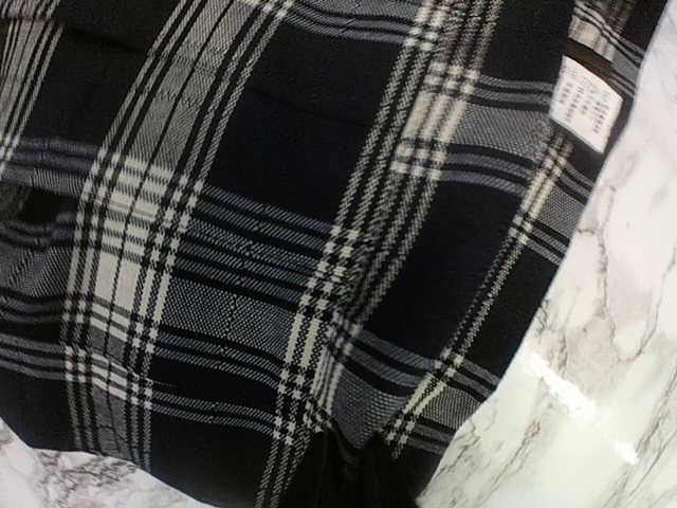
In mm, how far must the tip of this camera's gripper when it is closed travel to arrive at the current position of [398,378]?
25

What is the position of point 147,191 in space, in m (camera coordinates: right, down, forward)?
(-0.062, -0.022, 0.099)

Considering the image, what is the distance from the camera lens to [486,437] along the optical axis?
119mm

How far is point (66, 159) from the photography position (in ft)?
0.296

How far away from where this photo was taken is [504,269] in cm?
11.0

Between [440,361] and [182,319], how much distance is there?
0.277 feet

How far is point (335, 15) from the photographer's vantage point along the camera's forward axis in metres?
0.102

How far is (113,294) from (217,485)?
8.0 centimetres

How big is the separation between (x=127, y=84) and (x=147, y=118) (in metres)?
0.016

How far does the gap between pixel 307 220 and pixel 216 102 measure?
0.048m

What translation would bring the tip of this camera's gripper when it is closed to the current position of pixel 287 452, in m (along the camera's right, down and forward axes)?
(-0.021, 0.014, 0.019)

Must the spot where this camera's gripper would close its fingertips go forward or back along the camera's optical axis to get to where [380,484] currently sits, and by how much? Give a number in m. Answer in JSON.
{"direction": "back", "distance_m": 0.028}

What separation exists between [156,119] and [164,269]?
48mm

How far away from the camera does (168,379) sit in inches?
4.20

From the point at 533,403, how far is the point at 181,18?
0.191 metres

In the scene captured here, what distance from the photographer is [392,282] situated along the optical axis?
104 mm

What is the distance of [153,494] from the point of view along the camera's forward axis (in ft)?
0.408

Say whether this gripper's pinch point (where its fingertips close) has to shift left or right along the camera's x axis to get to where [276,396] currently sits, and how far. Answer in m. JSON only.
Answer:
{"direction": "left", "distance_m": 0.024}

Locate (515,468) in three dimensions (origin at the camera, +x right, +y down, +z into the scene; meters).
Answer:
(0.070, 0.085, 0.119)

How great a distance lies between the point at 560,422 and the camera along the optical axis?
0.118 metres

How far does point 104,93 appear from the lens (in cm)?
9.3

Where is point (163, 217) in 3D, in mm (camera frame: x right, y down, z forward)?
(-56, -14, 101)
